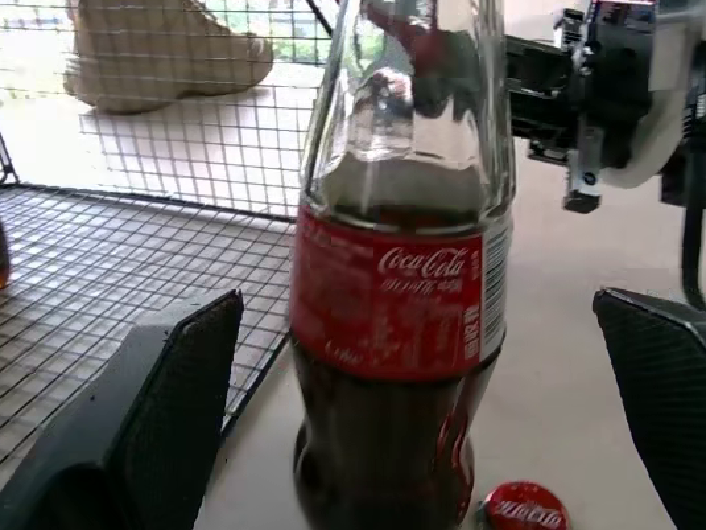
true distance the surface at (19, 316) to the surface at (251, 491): 15.2 cm
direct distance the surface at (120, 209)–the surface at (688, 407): 35.4 cm
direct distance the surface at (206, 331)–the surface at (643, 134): 18.4 cm
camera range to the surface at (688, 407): 7.0 cm
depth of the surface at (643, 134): 19.6 cm
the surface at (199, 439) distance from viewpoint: 7.9 cm
